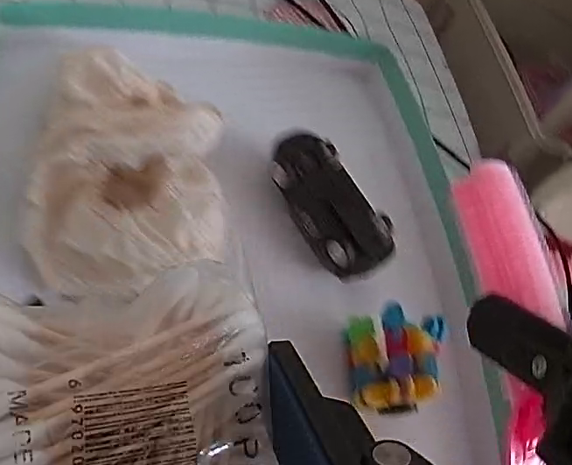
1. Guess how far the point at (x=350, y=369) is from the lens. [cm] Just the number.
24.0
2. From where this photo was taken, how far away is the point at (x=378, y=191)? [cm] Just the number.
29.8
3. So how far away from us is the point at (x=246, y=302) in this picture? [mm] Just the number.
120
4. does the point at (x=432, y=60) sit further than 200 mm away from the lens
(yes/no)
Yes.
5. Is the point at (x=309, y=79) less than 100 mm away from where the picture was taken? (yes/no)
No.
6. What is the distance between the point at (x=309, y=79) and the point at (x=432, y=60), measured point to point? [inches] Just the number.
5.4
